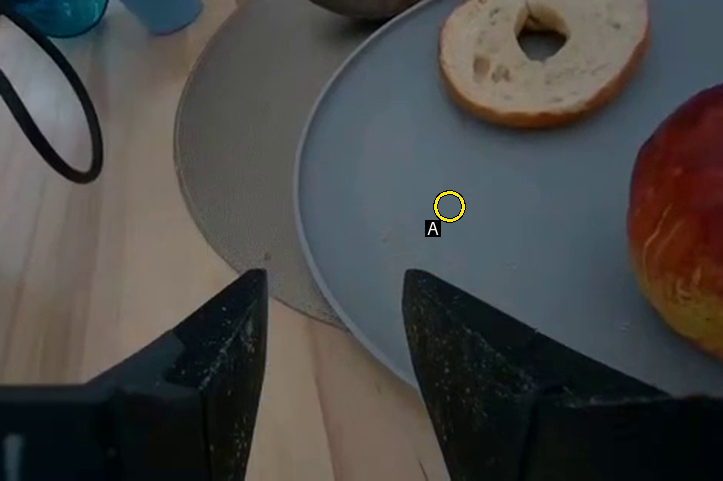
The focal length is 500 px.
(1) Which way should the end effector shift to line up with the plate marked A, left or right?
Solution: right
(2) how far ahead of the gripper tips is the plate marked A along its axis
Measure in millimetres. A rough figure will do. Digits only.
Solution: 114
